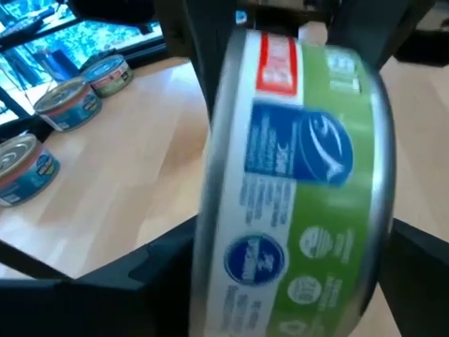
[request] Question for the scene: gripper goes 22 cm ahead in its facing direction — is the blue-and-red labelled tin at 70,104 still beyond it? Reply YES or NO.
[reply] YES.
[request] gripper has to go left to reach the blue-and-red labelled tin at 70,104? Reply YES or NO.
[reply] YES.
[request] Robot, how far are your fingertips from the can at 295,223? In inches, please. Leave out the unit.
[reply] 2.0
